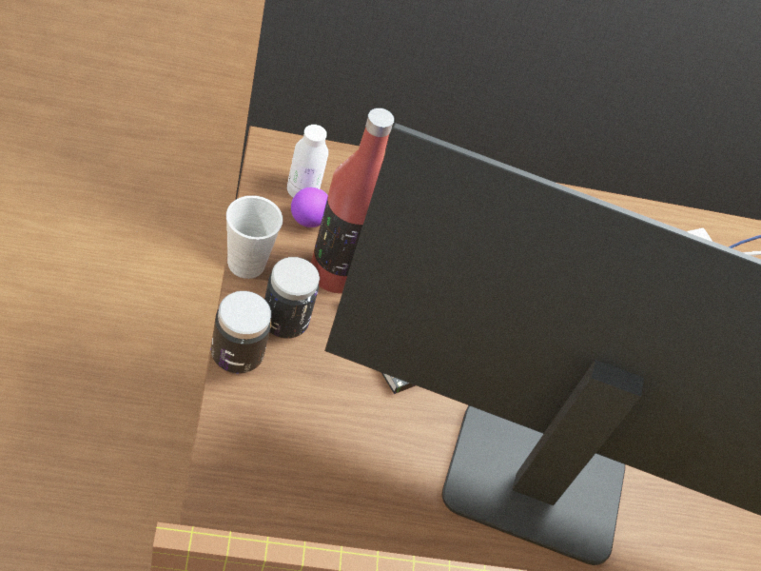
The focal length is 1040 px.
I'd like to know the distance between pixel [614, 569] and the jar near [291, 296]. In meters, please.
0.52 m
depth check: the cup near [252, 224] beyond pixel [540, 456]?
yes
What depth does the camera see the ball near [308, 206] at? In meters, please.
1.44 m
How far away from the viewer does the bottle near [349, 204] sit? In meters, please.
1.28 m
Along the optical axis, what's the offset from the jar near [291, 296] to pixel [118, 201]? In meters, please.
0.97 m
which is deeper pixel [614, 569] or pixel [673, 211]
pixel [673, 211]
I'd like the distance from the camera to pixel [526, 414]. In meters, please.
1.21 m
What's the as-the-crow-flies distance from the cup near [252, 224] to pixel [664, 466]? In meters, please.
0.61 m
